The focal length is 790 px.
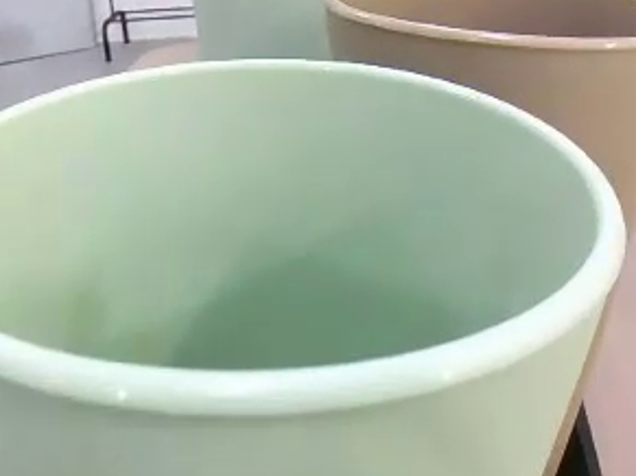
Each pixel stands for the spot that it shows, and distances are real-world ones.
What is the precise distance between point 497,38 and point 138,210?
7.6cm

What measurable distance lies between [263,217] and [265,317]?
0.060 feet

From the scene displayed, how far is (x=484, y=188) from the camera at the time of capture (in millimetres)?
109

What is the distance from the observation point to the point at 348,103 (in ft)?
0.39

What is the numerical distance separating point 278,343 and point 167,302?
2.1 centimetres

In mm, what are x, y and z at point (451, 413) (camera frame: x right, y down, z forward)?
(11, 14, 62)

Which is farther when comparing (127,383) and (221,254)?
(221,254)

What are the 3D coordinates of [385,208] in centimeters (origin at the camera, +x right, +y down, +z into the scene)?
(1.0, -0.5, 12.1)

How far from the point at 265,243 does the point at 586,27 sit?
128mm

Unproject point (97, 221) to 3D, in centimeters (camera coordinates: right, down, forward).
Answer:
(-3.3, -0.3, 11.7)

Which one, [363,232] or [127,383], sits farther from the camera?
[363,232]

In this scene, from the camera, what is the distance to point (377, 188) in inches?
4.76

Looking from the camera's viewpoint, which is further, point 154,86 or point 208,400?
point 154,86

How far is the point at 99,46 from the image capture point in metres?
4.01

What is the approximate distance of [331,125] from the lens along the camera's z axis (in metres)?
0.12

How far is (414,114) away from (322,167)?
17 mm

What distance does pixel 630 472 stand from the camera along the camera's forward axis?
26.1 centimetres

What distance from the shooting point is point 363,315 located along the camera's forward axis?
129mm

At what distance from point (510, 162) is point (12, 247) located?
69 mm

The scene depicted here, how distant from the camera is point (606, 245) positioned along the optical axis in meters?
0.08

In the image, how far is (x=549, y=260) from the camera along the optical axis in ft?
0.31
